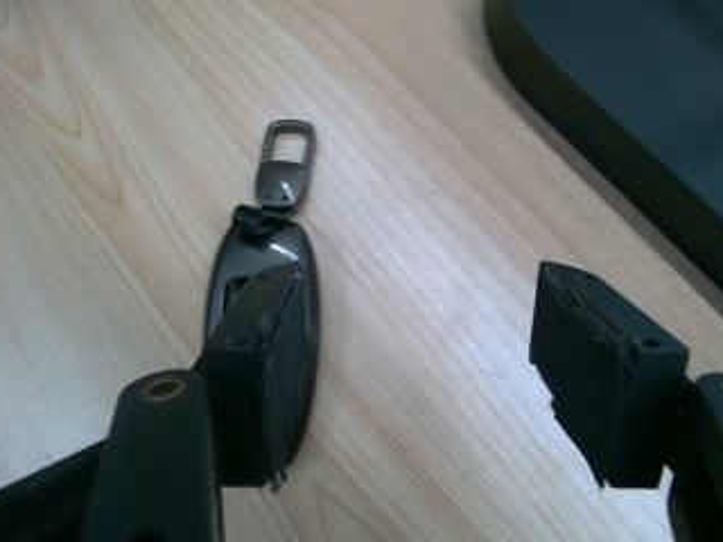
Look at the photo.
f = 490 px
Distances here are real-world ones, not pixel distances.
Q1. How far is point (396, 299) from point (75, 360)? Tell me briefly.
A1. roughly 12.4 cm

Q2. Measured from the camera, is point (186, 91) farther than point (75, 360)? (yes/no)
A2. Yes.

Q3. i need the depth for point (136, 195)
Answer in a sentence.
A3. I'd estimate 20.8 cm.

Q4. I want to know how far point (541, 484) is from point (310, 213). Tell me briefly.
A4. Roughly 13.3 cm in a straight line.

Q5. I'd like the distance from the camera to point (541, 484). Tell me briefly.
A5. Close to 16.8 cm.

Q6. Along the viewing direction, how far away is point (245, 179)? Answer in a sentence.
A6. That's 20.8 cm.

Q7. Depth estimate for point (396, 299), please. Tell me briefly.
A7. Approximately 19.0 cm.

